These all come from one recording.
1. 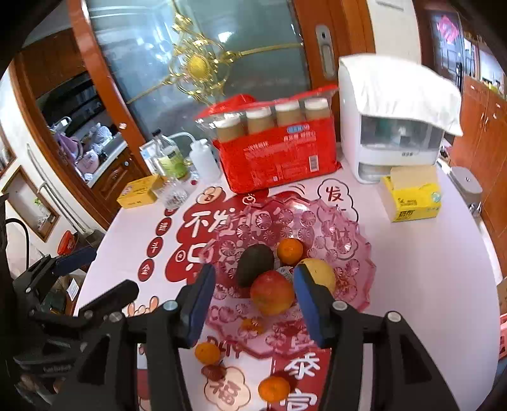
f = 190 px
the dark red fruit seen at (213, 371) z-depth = 0.221 meters.
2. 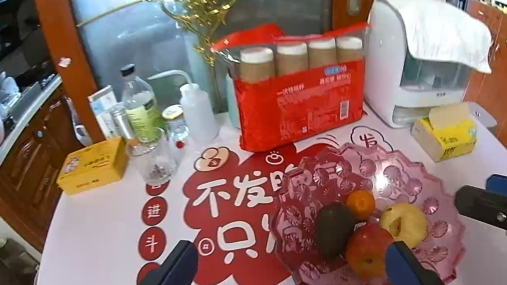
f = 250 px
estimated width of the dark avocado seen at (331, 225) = 0.050 meters.
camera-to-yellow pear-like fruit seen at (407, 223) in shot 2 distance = 0.303 meters.
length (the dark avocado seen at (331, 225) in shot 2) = 0.073 meters.
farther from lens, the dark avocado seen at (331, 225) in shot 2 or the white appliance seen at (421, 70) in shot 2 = The white appliance.
